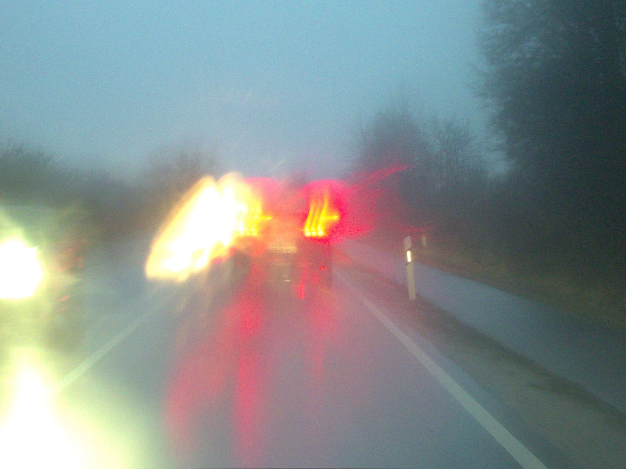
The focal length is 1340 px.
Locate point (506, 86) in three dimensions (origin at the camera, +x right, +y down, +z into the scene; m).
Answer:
(5.18, -3.92, 35.94)

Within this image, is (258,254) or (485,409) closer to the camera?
(485,409)

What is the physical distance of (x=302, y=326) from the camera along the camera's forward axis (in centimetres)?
2179

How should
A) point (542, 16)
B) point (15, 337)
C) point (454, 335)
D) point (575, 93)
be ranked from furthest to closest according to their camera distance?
point (542, 16) → point (575, 93) → point (454, 335) → point (15, 337)

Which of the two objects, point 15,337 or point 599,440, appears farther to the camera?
point 15,337

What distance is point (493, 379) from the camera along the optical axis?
1283 cm

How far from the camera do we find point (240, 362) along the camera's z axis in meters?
21.5

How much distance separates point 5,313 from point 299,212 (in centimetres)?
721

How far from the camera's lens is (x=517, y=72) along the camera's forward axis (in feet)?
106

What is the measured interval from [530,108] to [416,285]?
13.2 m

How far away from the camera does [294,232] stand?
71.0 feet

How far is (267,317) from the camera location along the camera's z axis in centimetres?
2179

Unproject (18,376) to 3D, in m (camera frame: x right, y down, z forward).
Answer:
(-3.41, 1.64, 15.48)

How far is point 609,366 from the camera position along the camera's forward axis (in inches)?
585

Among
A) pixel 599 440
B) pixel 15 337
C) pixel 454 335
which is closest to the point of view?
pixel 599 440

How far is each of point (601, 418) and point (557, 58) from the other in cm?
2160

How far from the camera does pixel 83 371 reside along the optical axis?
12222 mm

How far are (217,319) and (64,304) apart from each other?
6.03 m

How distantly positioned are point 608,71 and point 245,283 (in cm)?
1411

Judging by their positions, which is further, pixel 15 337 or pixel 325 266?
pixel 325 266

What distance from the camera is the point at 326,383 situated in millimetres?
21731

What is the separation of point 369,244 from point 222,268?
7.89 ft

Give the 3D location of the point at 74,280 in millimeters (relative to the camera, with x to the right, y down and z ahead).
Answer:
(-2836, 550, 15902)
